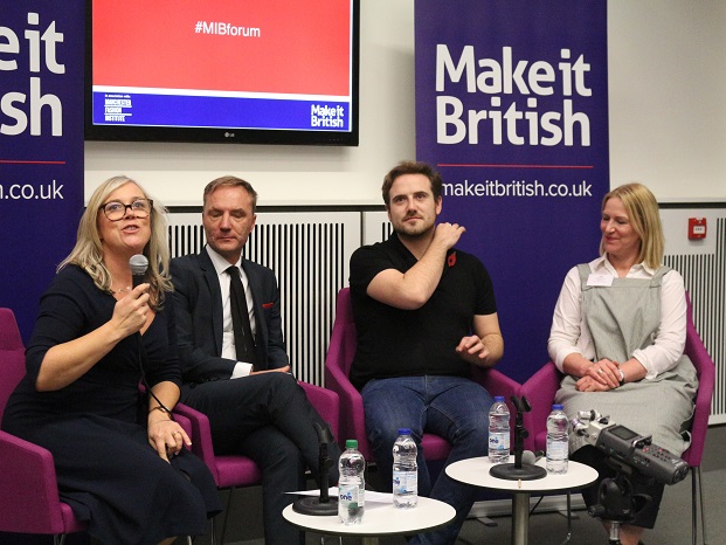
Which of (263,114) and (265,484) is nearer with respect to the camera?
(265,484)

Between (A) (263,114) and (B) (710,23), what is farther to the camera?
(B) (710,23)

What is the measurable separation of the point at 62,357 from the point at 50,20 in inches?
62.2

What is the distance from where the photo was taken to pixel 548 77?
469 cm

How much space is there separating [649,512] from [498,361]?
93cm

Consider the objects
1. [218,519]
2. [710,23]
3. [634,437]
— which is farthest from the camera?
[710,23]

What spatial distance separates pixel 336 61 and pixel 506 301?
1.34 meters

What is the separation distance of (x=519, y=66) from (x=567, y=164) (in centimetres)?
51

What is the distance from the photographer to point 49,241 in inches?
150

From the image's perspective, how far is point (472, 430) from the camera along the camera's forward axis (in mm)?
3560

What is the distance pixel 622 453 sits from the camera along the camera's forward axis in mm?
2571

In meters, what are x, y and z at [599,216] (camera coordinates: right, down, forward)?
(1.12, -0.26, 4.78)

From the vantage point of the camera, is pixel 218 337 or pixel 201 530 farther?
pixel 218 337

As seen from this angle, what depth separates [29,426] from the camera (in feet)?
9.68

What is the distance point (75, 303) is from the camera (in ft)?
9.71

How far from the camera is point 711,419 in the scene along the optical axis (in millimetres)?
5334

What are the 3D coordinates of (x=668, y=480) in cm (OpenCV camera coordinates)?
(75, 51, 247)

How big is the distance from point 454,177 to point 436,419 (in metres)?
1.29

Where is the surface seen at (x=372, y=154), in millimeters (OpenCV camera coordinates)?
(44, -557, 4759)

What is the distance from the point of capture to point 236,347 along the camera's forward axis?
12.1 feet

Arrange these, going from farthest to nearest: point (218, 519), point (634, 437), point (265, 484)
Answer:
point (218, 519)
point (265, 484)
point (634, 437)

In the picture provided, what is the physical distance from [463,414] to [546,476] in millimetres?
637

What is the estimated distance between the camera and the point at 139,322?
9.45 feet
